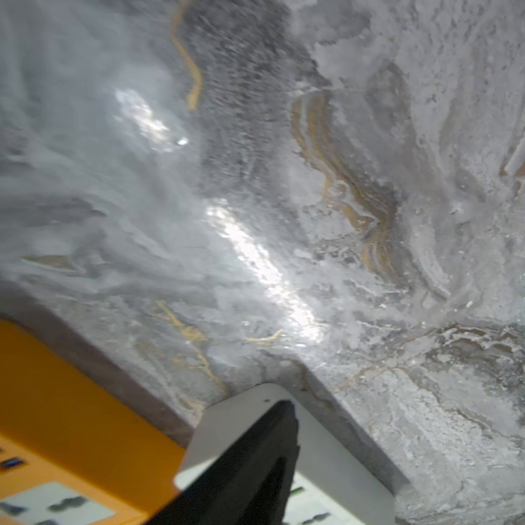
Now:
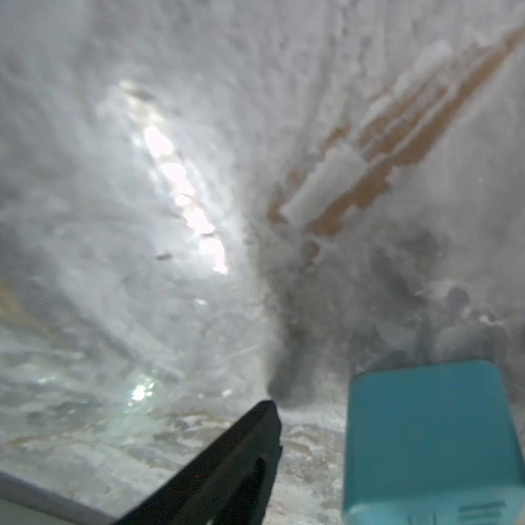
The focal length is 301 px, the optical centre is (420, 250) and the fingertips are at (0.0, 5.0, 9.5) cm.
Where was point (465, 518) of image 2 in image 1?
out of view
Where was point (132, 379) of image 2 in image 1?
[425, 304]
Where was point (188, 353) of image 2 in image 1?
[455, 275]
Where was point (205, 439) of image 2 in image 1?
[452, 352]
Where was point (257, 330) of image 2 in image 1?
[489, 247]
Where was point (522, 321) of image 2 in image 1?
out of view
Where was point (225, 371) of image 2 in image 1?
[470, 285]
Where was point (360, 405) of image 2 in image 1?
out of view
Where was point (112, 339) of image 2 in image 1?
[423, 274]
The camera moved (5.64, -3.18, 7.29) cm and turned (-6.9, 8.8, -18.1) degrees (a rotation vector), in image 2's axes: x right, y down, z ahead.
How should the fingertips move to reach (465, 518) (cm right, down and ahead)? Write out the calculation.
In image 1: out of view, so can't triangulate
Depth: about 7.9 cm
Right of the camera: about 1.2 cm
Down from the camera: about 6.6 cm
Offset = (right, down, depth) - fingertips = (1.2, 6.6, 7.9) - (0.0, 5.0, 9.5) = (1.2, 1.6, -1.6) cm
Would closing now pinch that exact spot? yes
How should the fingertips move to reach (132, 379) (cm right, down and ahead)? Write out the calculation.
In image 1: (425, 304)
Lens distortion: small
Corrected for the turn = (425, 304) rotated by (6.9, -8.8, 18.1) degrees = (368, 260)
Parallax in x = 368 - 132 = 236 px
Pixels from centre = 368 - 420 = -52 px
Depth = (focal length * move right - pixels from centre * move ahead) / parallax = (301 * 5.64 - (-52) * 7.29) / 236 = (1697.64 - (-379.08)) / 236 = 2076.72 / 236 = 8.8 cm
Right of the camera: about -8.5 cm
Down from the camera: about 3.6 cm
Offset = (right, down, depth) - fingertips = (-8.5, 3.6, 8.8) - (0.0, 5.0, 9.5) = (-8.5, -1.4, -0.7) cm
Would closing now pinch that exact spot? no
